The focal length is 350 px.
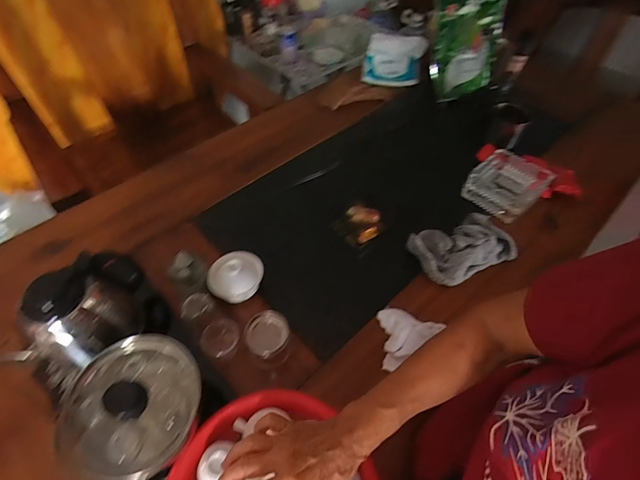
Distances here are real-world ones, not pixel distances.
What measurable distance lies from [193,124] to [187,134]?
58 millimetres

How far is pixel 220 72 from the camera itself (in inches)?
51.27

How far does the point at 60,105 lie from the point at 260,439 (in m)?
1.40

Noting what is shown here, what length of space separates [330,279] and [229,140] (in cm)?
40.2

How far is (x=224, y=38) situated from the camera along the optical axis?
146.3 centimetres

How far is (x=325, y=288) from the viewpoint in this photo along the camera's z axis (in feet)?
2.19

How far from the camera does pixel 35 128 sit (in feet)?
3.37

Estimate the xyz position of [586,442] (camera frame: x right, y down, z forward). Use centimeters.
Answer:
(15.4, 11.7, 20.1)

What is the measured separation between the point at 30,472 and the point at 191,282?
0.30 meters

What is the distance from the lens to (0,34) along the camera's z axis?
3.355 ft

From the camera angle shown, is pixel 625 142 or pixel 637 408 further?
pixel 625 142

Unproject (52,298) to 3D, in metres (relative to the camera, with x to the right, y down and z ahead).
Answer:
(-0.336, 0.074, 0.438)

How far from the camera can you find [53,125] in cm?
123.1

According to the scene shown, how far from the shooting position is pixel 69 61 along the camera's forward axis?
4.059ft

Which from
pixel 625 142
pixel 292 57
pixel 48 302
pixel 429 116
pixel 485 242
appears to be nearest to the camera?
pixel 48 302

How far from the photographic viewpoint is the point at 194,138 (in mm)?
1436

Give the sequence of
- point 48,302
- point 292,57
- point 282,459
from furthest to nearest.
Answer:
point 292,57
point 48,302
point 282,459

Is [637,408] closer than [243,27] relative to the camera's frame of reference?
Yes

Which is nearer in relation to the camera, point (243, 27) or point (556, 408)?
point (556, 408)

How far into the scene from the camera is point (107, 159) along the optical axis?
4.163ft

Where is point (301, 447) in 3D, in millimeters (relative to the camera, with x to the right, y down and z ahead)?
(-19, 208, 349)

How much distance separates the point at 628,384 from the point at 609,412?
19mm

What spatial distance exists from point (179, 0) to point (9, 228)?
3.333 ft
